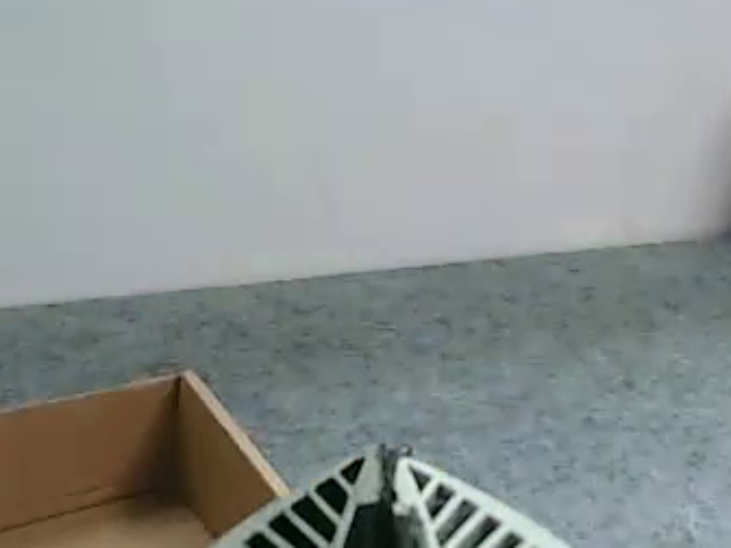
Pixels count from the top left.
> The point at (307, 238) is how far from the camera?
Its depth is about 0.534 meters.
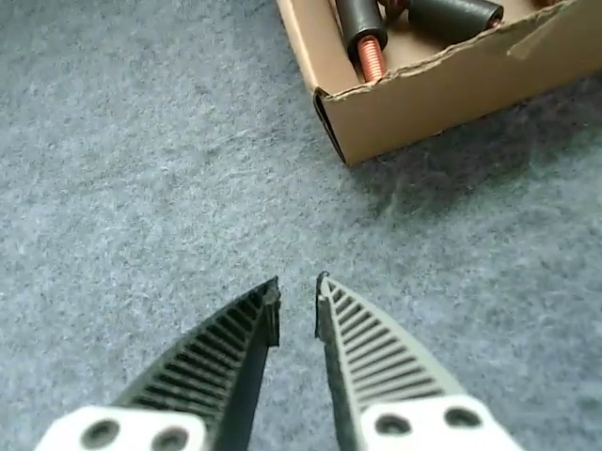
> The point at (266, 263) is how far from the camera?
Its depth is about 0.177 meters.
